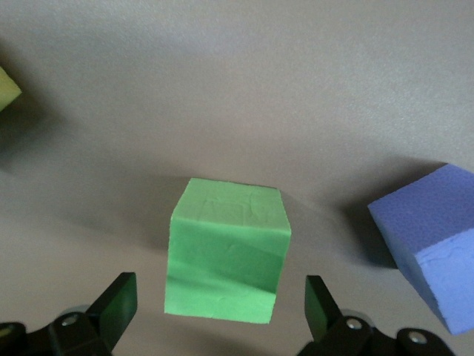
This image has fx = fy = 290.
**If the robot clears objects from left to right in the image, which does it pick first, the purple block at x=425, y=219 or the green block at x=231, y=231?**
the green block

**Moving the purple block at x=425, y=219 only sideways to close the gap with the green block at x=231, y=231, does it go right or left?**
left

